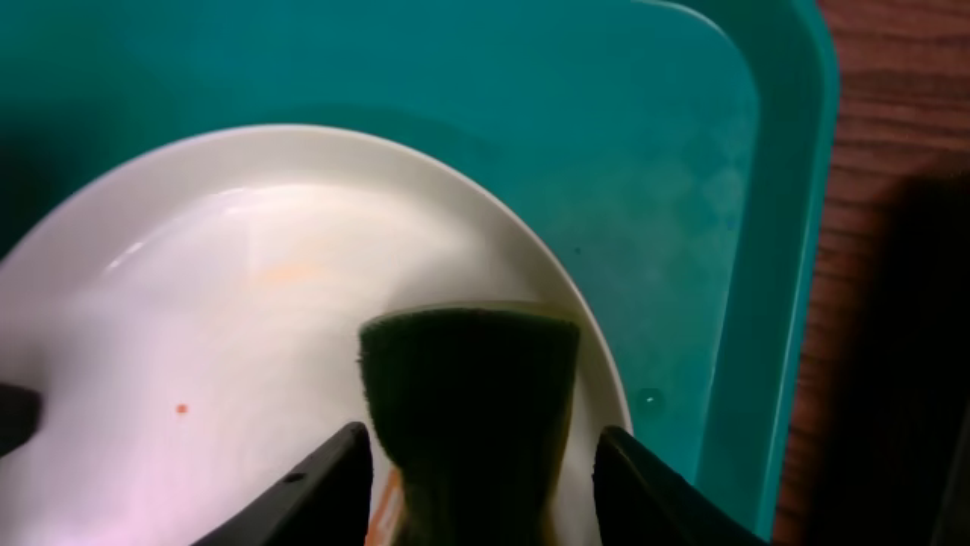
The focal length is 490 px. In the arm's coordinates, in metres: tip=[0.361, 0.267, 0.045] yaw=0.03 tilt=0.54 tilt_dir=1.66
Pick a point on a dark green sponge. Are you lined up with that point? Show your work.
Dark green sponge: at (472, 401)
Spot straight below the gripper: (486, 410)
Gap right in the image ≈ -0.005 m
Gap up in the image ≈ 0.002 m
Image right, in the arm's axes = (cos(yaw), sin(yaw)) = (cos(0.03), sin(0.03)) = (1.000, 0.030)
Image up, in the arm's axes = (-sin(yaw), cos(yaw)) = (-0.030, 1.000)
Move = gap right * image right + gap up * image up = -0.005 * (1.000, 0.030) + 0.002 * (-0.030, 1.000) = (-0.005, 0.002) m
Goal = tip + move = (0.361, 0.267) + (-0.005, 0.002) = (0.356, 0.269) m
Distance to move = sqrt((-0.005)^2 + 0.002^2) = 0.005 m
Lined up (within 0.02 m)? 0.005 < 0.02, so yes
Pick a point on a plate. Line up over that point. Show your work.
Plate: at (229, 305)
Spot straight below the gripper: (486, 410)
Gap right in the image ≈ -0.079 m
Gap up in the image ≈ 0.029 m
Image right, in the arm's axes = (cos(yaw), sin(yaw)) = (cos(0.03), sin(0.03)) = (1.000, 0.030)
Image up, in the arm's axes = (-sin(yaw), cos(yaw)) = (-0.030, 1.000)
Move = gap right * image right + gap up * image up = -0.079 * (1.000, 0.030) + 0.029 * (-0.030, 1.000) = (-0.080, 0.027) m
Goal = tip + move = (0.361, 0.267) + (-0.080, 0.027) = (0.281, 0.294) m
Distance to move = sqrt((-0.080)^2 + 0.027^2) = 0.084 m
Already lined up (within 0.02 m)? 0.084 >= 0.02, so no
